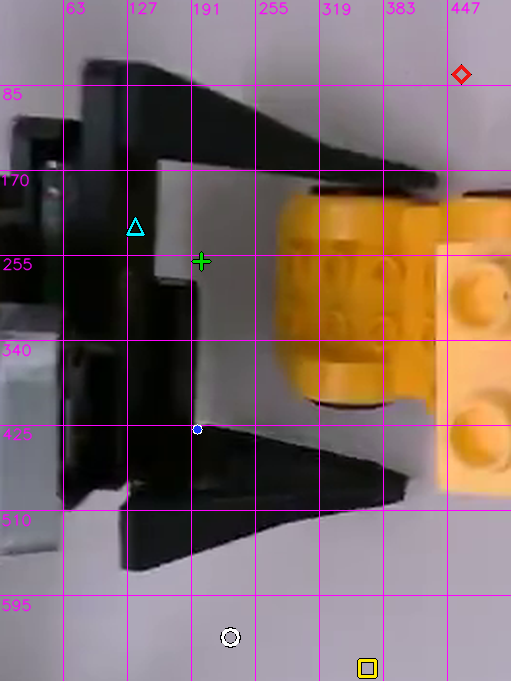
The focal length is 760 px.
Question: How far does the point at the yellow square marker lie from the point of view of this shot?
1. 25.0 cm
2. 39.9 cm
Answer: 1

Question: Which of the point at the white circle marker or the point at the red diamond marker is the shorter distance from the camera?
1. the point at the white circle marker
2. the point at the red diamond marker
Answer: 2

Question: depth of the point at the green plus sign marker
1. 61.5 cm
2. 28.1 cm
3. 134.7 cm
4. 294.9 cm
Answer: 2

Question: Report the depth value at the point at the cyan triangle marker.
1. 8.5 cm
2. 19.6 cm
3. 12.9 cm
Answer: 2

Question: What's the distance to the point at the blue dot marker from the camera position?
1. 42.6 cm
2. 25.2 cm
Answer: 2

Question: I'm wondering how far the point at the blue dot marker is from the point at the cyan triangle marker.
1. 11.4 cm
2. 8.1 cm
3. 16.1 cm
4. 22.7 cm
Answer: 2

